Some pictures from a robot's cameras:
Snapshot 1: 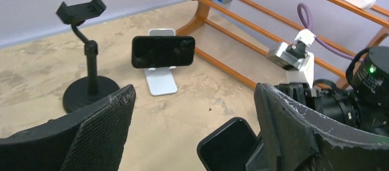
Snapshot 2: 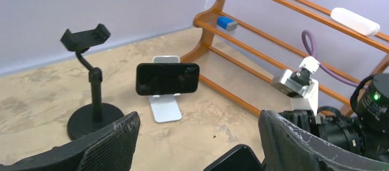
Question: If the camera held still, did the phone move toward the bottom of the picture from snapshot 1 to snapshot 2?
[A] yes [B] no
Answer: [A] yes

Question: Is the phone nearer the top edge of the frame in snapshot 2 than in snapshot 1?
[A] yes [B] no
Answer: [B] no

